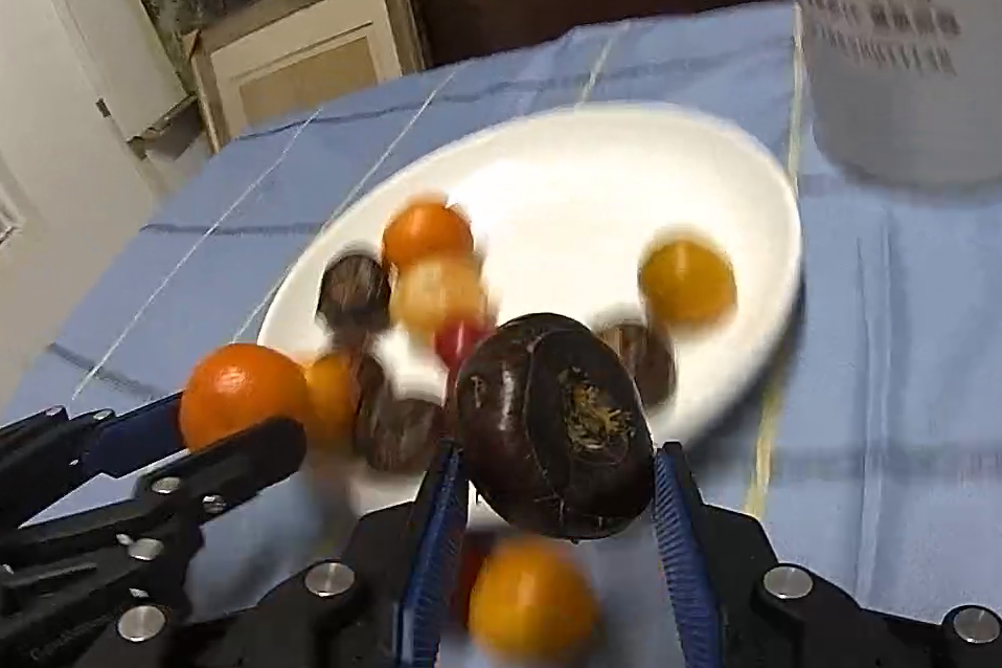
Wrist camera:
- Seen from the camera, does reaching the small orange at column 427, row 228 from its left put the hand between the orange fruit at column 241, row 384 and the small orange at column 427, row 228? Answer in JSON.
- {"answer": "yes"}
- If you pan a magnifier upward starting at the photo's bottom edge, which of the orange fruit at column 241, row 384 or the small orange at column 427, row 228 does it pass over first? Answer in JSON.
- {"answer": "the orange fruit"}
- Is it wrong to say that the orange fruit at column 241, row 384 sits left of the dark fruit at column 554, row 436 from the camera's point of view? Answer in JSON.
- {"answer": "no"}
